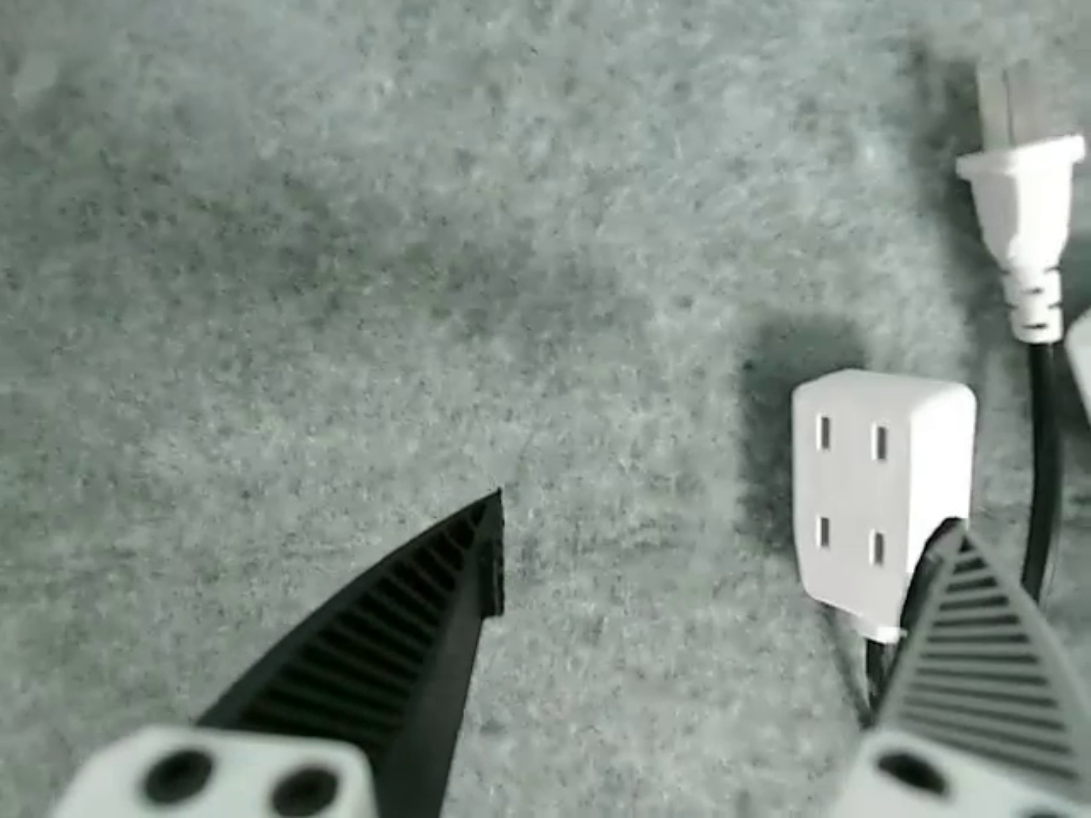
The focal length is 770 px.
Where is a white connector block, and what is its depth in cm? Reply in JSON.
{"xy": [880, 442], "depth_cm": 15.2}
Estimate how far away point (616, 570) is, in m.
0.18
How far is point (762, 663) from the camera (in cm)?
18.7
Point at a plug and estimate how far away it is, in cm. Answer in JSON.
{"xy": [1020, 178], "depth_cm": 14.8}
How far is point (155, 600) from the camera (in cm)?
19.9
